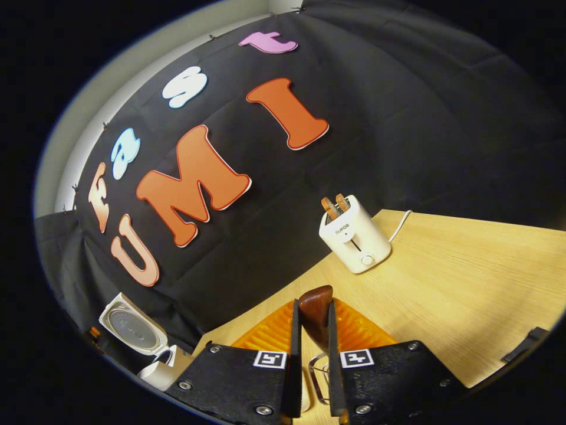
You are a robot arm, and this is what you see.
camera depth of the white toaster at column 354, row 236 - 39.6 centimeters
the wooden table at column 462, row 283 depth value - 17.8 centimeters
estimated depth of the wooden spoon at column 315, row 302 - 11.5 centimeters
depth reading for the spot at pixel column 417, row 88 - 38.6 centimeters
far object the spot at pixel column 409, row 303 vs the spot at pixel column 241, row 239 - The spot at pixel column 241, row 239
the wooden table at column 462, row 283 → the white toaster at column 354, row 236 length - 26.1 centimeters
